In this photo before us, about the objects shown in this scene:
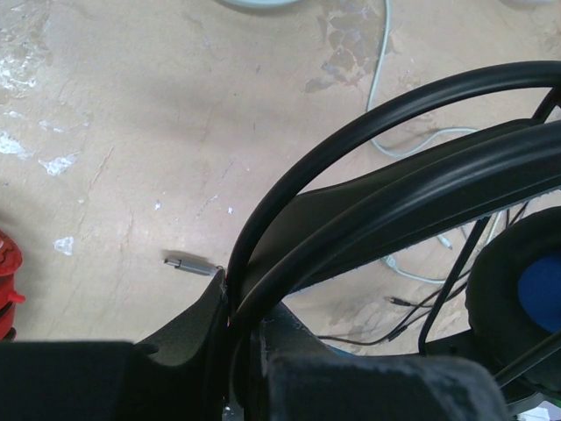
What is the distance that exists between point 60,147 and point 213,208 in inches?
5.58

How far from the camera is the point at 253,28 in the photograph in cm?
33.7

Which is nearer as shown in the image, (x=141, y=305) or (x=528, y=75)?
(x=528, y=75)

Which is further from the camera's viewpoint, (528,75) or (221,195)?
(221,195)

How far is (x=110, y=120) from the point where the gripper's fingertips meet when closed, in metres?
0.228

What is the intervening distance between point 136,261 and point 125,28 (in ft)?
0.662

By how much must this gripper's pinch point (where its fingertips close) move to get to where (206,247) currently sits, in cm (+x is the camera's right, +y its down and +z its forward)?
(-6.3, 1.1, 23.2)

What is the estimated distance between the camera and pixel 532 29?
1.625ft

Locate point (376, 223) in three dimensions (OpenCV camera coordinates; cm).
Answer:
(2.2, 0.3, 8.7)

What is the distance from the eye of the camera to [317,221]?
0.362 feet

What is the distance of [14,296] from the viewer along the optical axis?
0.267m

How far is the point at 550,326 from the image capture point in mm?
171

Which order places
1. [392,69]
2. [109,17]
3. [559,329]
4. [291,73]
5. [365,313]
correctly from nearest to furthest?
[559,329]
[109,17]
[291,73]
[392,69]
[365,313]

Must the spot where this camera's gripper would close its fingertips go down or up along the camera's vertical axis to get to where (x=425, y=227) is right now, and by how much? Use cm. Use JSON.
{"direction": "up", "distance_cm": 2.2}

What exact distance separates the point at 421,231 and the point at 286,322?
4.1cm

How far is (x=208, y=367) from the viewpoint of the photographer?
0.083 meters

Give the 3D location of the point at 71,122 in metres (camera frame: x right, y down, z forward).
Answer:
(-0.167, -0.070, 0.295)

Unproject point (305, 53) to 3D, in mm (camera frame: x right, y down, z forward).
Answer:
(24, -152, 367)

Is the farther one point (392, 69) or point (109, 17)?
point (392, 69)

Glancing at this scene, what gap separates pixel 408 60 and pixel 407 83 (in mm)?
24

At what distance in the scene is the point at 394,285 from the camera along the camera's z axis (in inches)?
20.61

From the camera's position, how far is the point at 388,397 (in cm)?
3.3

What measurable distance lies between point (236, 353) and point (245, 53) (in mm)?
301

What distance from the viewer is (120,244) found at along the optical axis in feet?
1.116

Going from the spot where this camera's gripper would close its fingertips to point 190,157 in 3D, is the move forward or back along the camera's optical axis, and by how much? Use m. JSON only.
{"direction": "forward", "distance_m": 0.199}

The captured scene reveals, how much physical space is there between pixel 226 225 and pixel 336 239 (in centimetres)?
30.2

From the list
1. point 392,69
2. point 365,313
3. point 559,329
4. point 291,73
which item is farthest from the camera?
point 365,313
